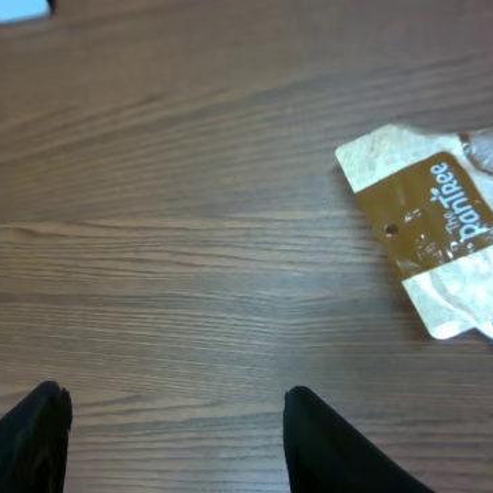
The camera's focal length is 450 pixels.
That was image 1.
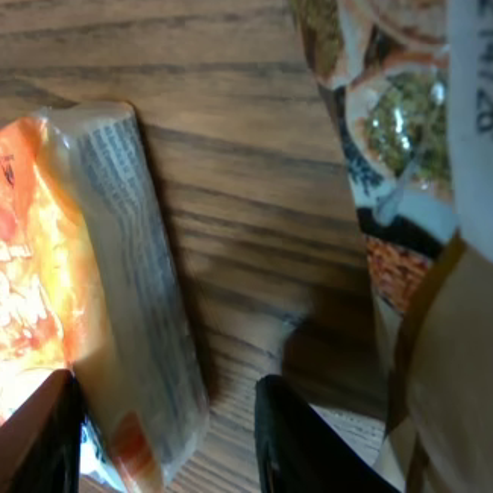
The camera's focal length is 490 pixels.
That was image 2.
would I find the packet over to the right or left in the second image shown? Left.
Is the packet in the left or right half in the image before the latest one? Right.
